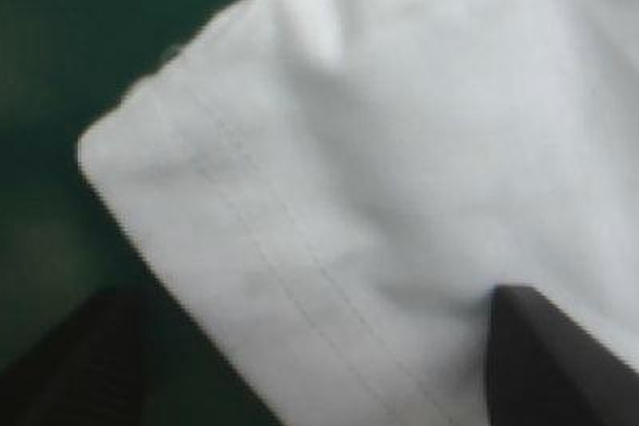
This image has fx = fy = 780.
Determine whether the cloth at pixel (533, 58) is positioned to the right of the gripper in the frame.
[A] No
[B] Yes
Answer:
B
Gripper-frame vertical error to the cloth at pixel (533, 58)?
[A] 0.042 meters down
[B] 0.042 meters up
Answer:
B
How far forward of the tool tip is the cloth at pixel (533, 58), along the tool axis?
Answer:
0.007 meters.
